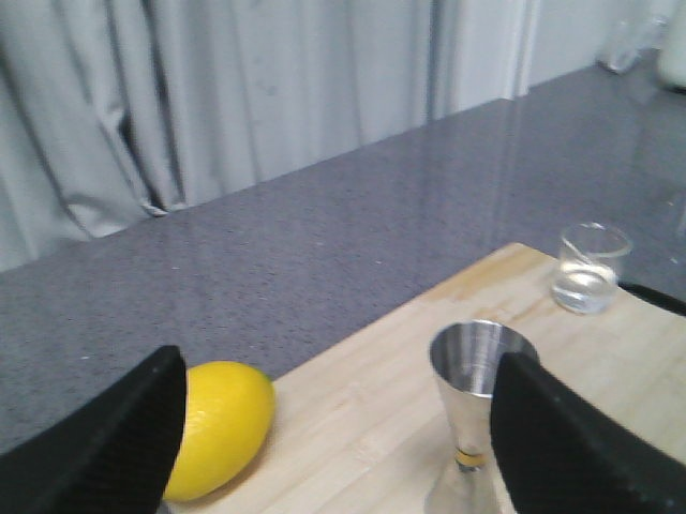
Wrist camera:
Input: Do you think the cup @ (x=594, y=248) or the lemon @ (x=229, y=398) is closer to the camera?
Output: The lemon
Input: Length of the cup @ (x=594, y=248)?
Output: Roughly 7.4 centimetres
